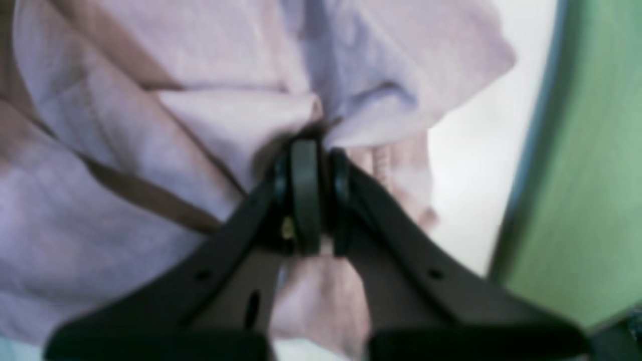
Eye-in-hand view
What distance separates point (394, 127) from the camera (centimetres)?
roughly 10.9 cm

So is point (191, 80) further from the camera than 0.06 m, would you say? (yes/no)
yes

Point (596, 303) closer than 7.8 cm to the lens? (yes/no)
no

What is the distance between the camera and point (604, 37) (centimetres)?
roughly 12.5 cm

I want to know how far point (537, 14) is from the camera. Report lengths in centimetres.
roughly 11.8 cm

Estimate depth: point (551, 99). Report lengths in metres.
roughly 0.132 m

